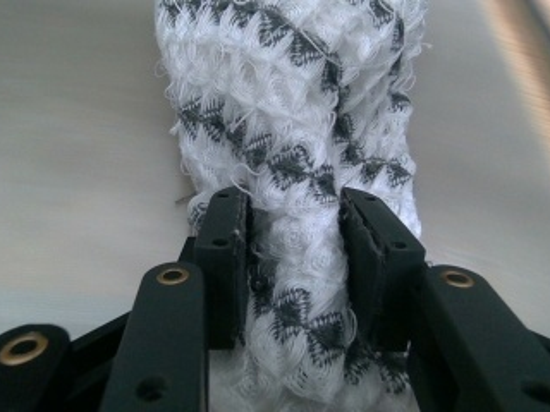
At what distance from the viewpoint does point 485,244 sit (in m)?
0.134

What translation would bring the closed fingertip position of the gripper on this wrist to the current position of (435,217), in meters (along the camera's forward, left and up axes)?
(0.024, -0.053, 0.002)

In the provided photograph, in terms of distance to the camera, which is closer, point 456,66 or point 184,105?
point 184,105

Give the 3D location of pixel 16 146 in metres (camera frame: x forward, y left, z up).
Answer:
(0.122, 0.087, 0.020)

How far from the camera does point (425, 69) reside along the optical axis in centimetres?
18.1

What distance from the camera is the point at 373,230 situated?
3.10 inches

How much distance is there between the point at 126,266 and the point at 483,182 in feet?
0.443

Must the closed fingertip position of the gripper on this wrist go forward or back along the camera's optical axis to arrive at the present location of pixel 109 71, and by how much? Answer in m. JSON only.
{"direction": "forward", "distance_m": 0.034}

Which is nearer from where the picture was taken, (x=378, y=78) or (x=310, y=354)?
(x=310, y=354)

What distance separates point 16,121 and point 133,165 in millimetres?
45

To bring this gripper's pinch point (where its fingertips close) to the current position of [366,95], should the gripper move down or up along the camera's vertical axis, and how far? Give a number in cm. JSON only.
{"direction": "up", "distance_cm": 3.5}

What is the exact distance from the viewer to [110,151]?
12.7 cm

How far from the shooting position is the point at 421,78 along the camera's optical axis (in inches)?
6.98

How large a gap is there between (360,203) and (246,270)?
3.1cm

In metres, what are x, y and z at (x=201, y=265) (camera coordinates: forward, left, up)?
(0.072, 0.014, -0.011)

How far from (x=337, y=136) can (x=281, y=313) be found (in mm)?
47

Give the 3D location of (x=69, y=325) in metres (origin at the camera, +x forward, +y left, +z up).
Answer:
(0.096, 0.054, -0.032)

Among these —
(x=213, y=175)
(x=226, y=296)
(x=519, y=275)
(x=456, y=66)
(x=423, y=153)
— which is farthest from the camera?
(x=456, y=66)

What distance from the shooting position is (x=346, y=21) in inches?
3.53

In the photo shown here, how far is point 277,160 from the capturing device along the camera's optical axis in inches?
3.38

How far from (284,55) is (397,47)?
0.032 meters

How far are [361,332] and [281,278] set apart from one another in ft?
0.067

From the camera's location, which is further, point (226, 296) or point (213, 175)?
point (213, 175)

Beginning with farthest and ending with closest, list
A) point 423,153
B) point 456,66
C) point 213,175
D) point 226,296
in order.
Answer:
1. point 456,66
2. point 423,153
3. point 213,175
4. point 226,296

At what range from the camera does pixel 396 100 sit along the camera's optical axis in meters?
0.107

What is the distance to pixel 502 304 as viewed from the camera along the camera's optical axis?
6.3 cm

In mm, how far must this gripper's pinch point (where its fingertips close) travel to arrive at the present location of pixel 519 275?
82
